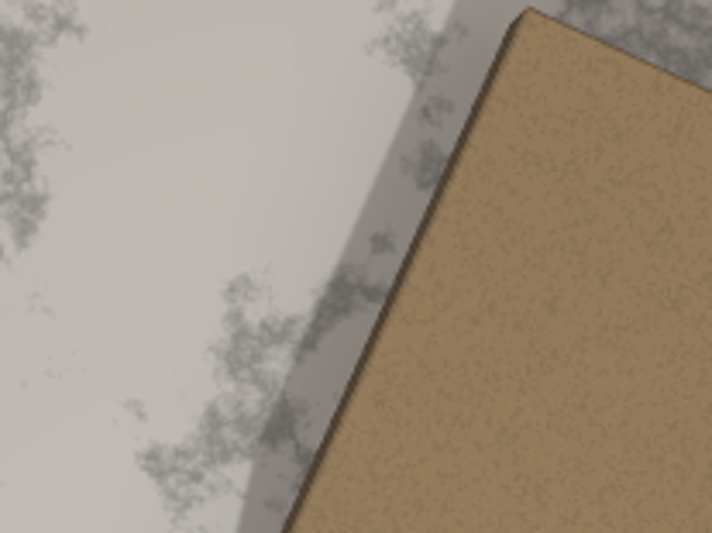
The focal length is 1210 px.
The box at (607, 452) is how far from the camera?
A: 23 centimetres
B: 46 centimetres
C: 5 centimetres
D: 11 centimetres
A
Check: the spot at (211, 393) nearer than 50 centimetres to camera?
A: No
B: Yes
B
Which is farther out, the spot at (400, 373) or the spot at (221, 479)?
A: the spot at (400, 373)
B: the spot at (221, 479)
B
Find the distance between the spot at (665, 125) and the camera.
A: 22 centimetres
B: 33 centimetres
A
